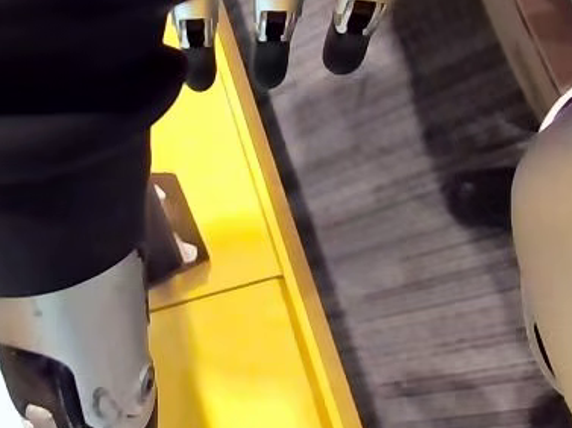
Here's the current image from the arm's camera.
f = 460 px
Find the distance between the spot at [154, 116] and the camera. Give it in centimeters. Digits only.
5.6
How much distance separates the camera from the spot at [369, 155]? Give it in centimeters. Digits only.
65.0
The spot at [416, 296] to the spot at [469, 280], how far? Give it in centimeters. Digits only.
6.4
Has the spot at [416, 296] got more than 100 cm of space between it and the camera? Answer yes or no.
No
